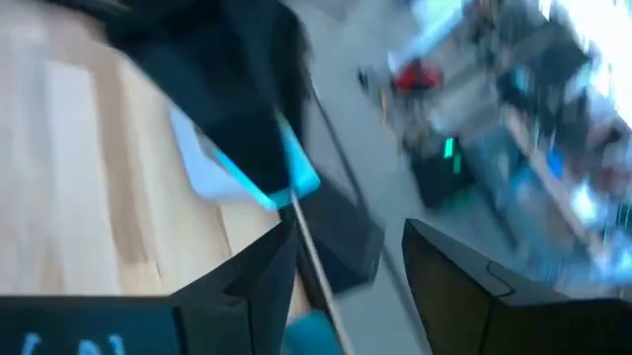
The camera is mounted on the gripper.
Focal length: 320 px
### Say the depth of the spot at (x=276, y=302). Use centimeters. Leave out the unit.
7.8

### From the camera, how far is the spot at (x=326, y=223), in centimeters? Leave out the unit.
99.9

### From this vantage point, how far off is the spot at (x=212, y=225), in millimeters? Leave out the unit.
430

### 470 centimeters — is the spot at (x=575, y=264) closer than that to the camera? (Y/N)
Y

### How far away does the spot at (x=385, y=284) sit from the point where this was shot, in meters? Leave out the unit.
1.990

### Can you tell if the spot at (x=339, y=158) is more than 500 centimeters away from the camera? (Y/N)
N

